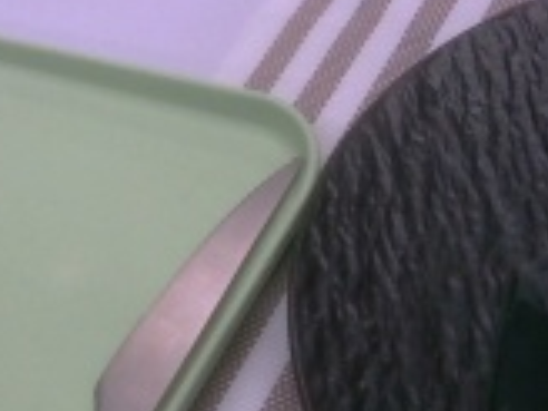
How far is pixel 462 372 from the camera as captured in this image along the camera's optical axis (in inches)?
7.16

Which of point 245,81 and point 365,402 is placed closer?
point 365,402

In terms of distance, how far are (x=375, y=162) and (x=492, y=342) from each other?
0.196ft

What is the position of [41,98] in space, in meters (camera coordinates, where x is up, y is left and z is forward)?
(0.045, 0.097, 0.295)

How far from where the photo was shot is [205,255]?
224 millimetres

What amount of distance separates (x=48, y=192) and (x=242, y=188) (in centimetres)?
7.5

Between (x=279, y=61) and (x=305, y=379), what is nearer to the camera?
(x=305, y=379)

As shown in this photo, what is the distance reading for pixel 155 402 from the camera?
197mm

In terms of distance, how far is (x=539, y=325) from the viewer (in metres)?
0.091

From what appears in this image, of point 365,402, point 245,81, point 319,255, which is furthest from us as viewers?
point 245,81

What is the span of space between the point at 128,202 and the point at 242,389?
3.23 inches

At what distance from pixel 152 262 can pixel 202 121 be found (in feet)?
0.197

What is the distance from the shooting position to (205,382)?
20.7 centimetres

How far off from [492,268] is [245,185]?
0.272ft

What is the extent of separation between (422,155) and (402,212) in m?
0.020

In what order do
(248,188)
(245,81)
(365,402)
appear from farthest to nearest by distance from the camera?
(245,81) > (248,188) > (365,402)

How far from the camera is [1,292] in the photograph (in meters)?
0.239

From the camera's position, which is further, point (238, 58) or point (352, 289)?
point (238, 58)

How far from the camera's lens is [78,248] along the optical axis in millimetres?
243

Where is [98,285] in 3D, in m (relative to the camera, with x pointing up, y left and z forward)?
(-0.026, 0.058, 0.232)

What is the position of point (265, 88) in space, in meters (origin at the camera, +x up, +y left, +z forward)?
(0.043, 0.004, 0.273)

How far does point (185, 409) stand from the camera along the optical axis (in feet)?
0.652

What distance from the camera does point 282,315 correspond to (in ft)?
0.705
